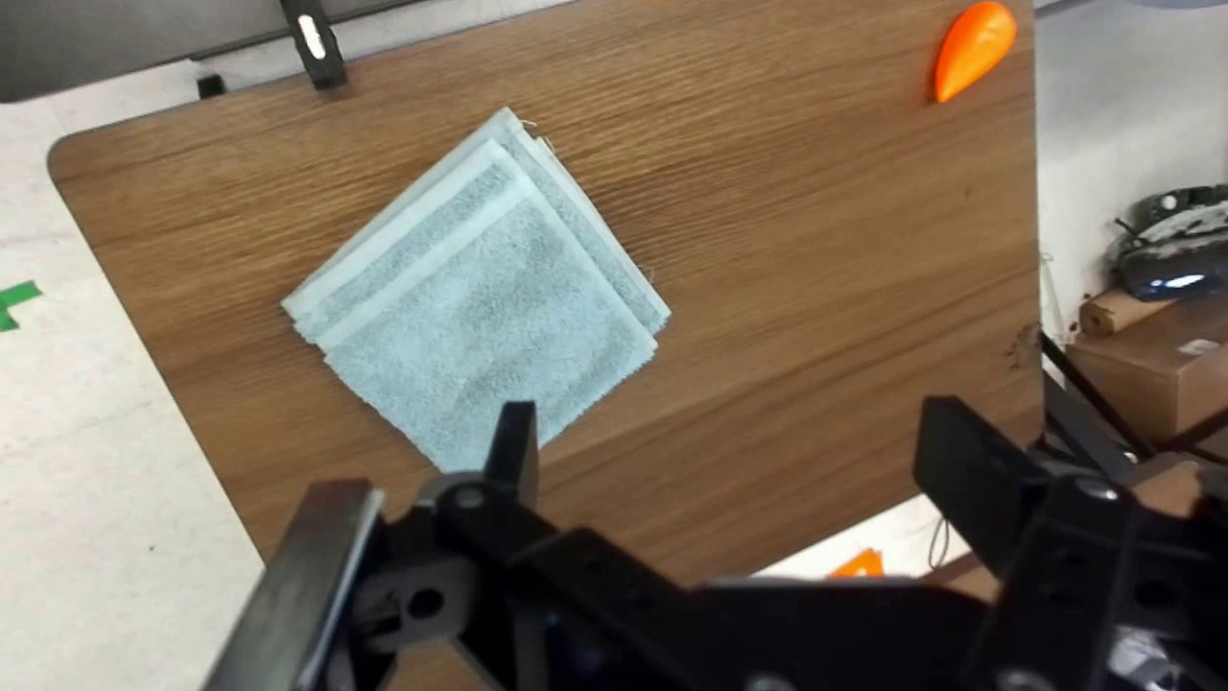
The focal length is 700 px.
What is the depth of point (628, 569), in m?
0.088
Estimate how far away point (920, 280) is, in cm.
53.7
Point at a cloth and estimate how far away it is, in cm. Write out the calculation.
Pixel: (489, 297)
Endpoints: (372, 407), (599, 214)
Size in pixels = sqrt((599 - 372)^2 + (407 - 214)^2) = 298 px
Actual size ≈ 18.4 cm
Depth = focal length * actual size / size in pixels = 700 * 18.4 / 298 = 43.2 cm
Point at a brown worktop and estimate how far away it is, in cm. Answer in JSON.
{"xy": [815, 241], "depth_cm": 49.8}
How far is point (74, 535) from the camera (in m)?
1.017
